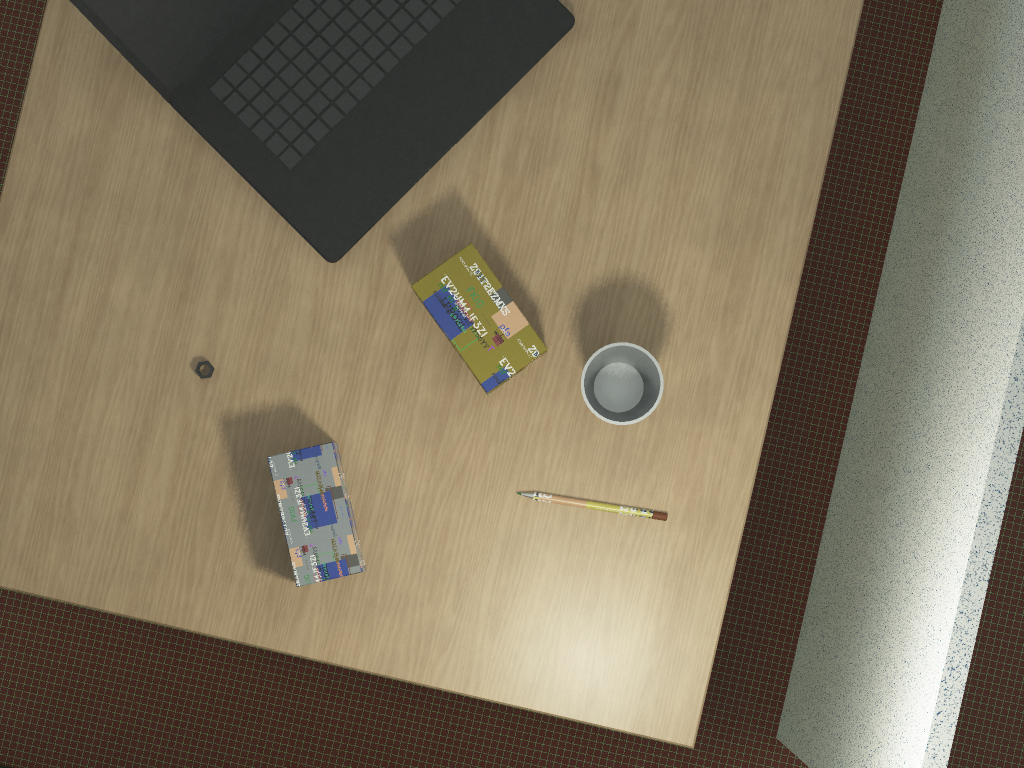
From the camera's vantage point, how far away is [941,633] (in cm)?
241.0

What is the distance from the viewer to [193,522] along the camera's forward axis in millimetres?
2827

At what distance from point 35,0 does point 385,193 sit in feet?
2.828

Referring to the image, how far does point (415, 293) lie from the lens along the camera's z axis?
2813 millimetres

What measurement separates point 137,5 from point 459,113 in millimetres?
330

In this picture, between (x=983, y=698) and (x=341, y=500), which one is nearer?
(x=341, y=500)

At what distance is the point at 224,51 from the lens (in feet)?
9.297

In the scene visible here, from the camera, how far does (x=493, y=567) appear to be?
2826 millimetres

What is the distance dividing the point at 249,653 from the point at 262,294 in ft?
2.506

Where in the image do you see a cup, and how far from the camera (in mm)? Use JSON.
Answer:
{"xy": [622, 383], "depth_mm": 2829}

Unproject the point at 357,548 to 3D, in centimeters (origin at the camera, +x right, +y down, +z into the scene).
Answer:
(-14.6, 15.5, 275.9)

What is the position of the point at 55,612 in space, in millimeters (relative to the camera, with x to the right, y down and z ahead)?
(-544, 272, 3480)

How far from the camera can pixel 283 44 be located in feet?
9.294

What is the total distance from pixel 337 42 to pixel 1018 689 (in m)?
1.221

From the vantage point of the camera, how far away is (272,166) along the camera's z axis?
111.39 inches

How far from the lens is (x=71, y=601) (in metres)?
2.824

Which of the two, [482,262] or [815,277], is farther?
[815,277]
